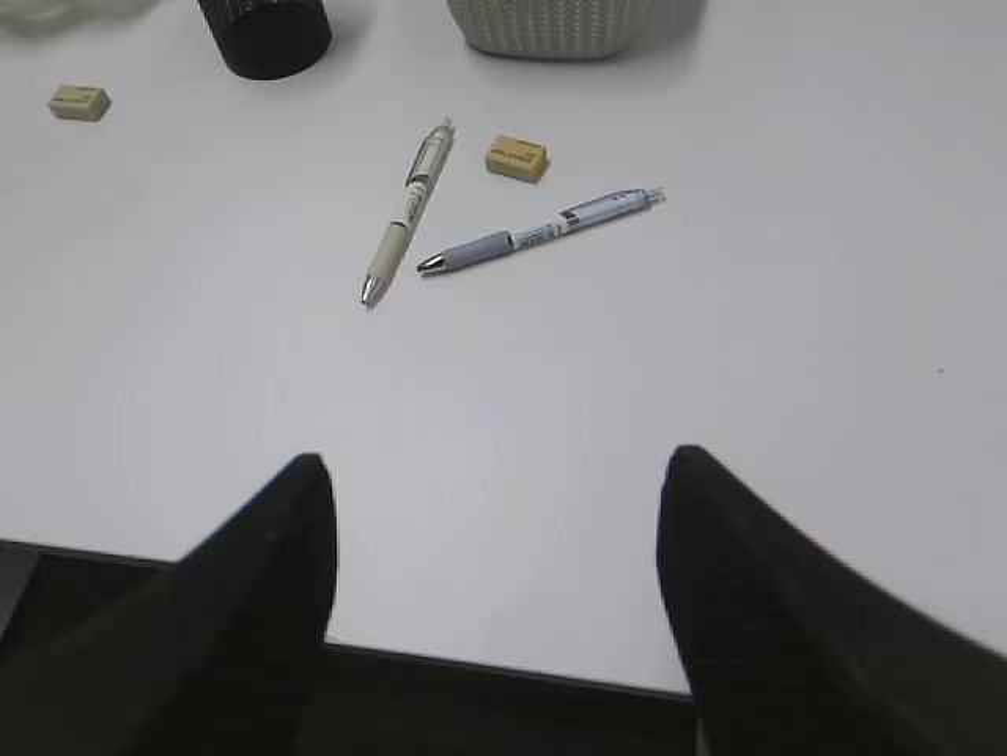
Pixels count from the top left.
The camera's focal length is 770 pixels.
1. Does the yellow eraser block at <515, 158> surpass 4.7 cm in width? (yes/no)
no
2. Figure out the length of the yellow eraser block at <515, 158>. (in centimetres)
around 3.6 cm
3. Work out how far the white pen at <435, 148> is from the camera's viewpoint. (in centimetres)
around 46.5 cm
